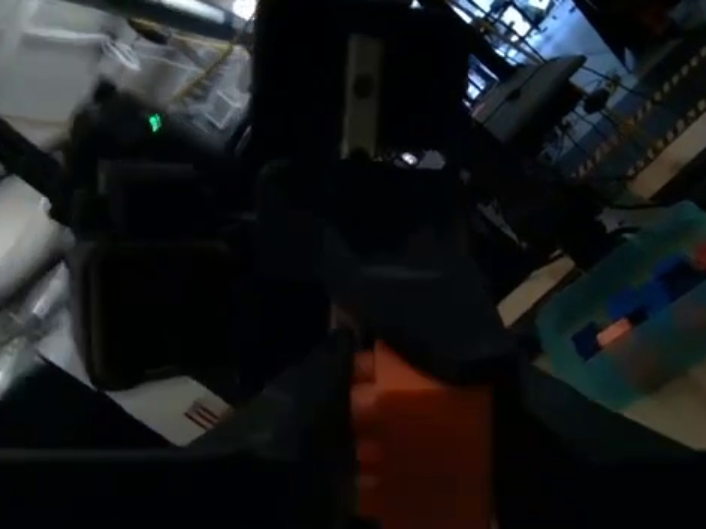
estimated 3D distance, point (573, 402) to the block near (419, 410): 0.9 in.
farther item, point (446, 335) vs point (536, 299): Point (536, 299).
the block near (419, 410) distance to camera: 3.2 in.
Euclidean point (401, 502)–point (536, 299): 25.5 in.
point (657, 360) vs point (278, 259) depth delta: 10.5 in.
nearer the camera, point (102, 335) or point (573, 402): Point (573, 402).
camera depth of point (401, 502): 3.3 in.
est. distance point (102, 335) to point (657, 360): 16.8 in.
